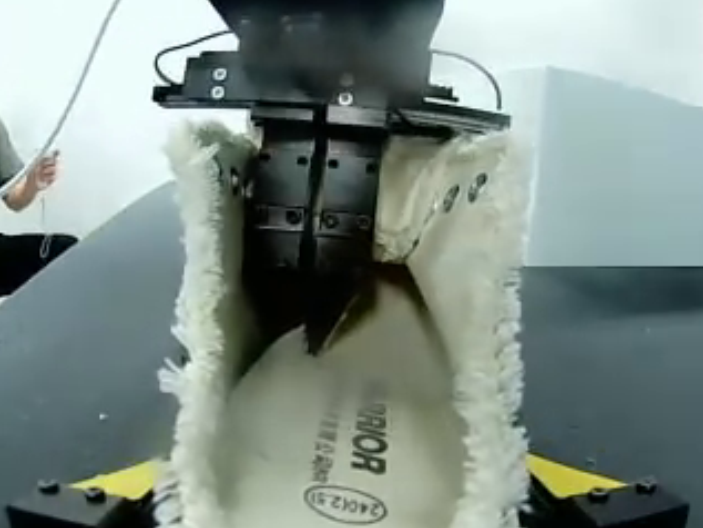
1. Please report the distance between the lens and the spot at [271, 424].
about 4.7 in
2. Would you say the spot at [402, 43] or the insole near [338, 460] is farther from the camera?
the spot at [402, 43]
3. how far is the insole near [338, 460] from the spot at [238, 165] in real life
about 3.8 in
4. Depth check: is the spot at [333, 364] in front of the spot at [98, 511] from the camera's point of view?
no
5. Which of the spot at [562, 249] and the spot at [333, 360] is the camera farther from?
the spot at [562, 249]
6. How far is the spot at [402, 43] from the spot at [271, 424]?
about 4.9 in
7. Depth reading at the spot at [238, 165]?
about 5.8 in
